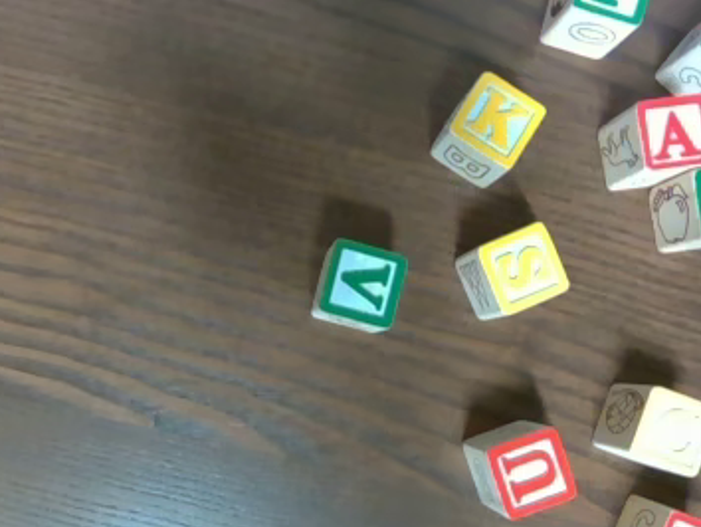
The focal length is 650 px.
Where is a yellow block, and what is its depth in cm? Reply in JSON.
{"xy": [498, 117], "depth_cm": 26.0}
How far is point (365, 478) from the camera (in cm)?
28.6
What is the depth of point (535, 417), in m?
0.288
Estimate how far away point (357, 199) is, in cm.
28.9
